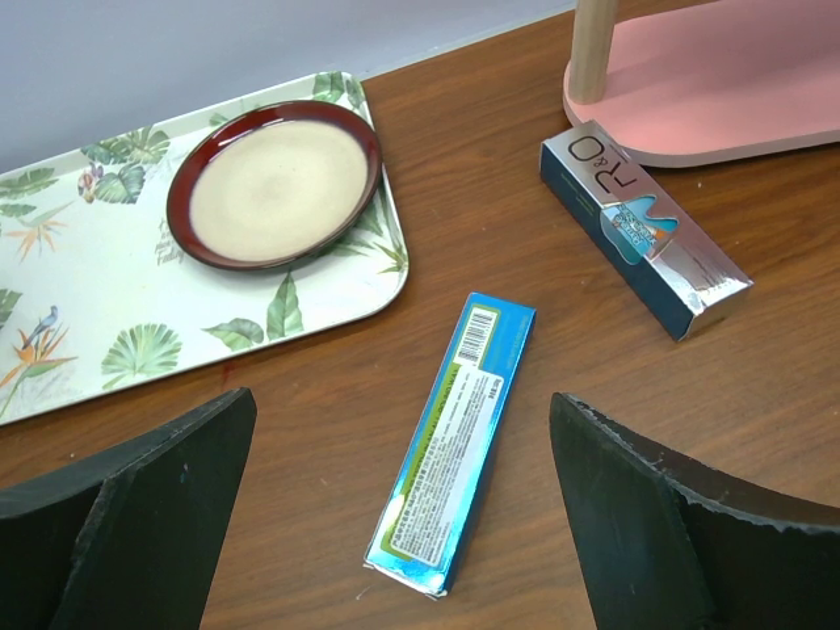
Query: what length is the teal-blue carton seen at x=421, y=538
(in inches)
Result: 7.3 inches, roughly.
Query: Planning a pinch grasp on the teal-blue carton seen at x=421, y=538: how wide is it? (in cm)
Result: Maybe 4.8 centimeters.
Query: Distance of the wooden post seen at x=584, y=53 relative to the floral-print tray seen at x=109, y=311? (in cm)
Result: Looks like 45.9 centimeters.
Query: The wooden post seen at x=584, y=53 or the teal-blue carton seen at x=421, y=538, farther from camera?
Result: The wooden post is farther.
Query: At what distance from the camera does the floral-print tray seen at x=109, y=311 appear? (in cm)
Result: It's roughly 45.2 centimeters from the lens.
